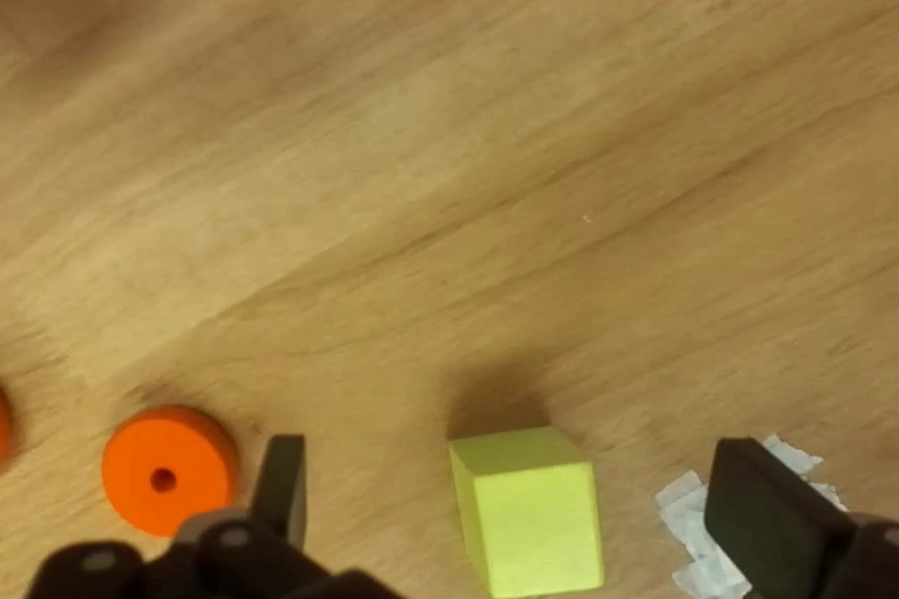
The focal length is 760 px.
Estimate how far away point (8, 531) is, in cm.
22.7
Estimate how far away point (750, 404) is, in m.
0.199
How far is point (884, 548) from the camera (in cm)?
11.3
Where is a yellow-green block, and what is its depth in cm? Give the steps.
Location: (524, 481)
Opposite edges: (517, 430), (539, 594)
Size in pixels = sqrt((539 - 517)^2 + (594 - 430)^2) = 165 px
Real size: about 4.1 cm
Depth = focal length * real size / size in pixels = 760 * 4.1 / 165 = 18.9 cm
